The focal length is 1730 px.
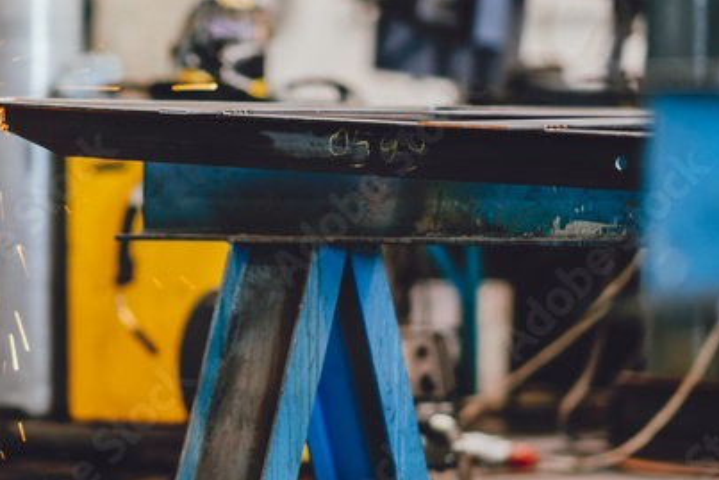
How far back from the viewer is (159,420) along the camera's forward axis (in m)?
4.67

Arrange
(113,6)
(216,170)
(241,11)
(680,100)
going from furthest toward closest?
(113,6), (241,11), (216,170), (680,100)

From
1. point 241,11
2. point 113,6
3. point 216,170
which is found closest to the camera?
point 216,170

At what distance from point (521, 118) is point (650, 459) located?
313 centimetres

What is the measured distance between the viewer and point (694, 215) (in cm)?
115

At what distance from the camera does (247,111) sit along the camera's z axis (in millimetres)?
2215

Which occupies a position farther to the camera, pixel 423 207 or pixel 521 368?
pixel 521 368

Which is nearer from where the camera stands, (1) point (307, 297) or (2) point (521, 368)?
(1) point (307, 297)

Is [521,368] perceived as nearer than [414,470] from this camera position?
No

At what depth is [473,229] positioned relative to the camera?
8.43 feet

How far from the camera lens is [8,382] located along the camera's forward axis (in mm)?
4710

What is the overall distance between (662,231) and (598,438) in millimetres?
4938

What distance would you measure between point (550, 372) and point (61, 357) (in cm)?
256

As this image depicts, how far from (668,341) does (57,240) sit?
6.08 feet

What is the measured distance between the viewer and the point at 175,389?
4647 millimetres

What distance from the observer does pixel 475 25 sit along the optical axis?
24.1 ft

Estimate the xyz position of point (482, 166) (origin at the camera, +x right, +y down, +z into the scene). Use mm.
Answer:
(156, -94, 2238)

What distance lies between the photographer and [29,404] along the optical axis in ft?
15.5

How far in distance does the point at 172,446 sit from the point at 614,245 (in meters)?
2.17

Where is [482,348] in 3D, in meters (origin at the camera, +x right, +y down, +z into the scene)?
(0.45, 0.40, 6.50)

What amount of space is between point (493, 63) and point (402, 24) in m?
0.42

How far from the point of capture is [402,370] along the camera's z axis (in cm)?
276

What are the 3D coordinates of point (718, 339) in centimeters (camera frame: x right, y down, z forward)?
(101, 28, 505)
